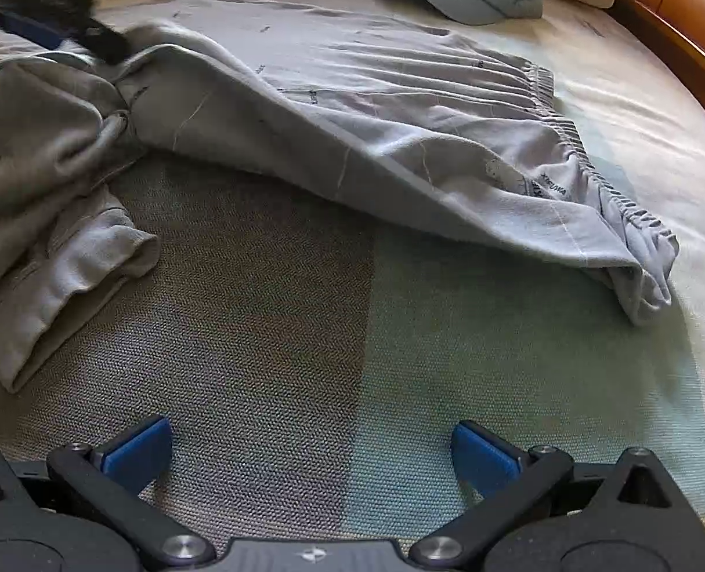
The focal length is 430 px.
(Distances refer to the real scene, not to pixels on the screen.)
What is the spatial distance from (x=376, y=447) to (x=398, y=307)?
0.193ft

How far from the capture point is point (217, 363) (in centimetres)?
15.5

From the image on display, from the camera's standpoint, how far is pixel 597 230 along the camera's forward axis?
17.9 centimetres

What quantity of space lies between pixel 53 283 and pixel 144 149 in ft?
0.316

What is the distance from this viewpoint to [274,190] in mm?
210

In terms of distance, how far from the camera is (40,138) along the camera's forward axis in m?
0.154

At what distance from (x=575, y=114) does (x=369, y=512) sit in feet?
1.111

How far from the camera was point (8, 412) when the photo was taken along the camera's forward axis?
12.9cm

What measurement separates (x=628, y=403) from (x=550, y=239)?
0.264 ft

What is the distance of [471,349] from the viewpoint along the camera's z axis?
0.169 meters

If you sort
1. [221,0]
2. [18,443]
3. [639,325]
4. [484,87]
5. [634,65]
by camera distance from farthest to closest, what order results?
[634,65]
[221,0]
[484,87]
[639,325]
[18,443]

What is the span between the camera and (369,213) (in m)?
0.192

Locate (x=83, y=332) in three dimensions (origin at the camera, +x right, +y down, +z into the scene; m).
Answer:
(-0.112, 0.018, 0.155)

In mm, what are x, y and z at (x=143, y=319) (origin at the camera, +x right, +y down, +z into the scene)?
(-85, 12, 162)

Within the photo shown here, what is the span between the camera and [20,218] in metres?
0.152

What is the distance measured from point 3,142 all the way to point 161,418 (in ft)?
0.484

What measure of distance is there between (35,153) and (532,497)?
0.724 feet

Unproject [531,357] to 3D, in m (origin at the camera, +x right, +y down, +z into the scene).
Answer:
(0.075, 0.028, 0.168)

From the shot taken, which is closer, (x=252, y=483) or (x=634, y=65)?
(x=252, y=483)

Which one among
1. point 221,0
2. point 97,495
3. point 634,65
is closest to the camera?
point 97,495

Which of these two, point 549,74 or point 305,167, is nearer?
point 305,167

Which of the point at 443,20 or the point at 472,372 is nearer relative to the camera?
the point at 472,372

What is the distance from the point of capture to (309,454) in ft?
0.457
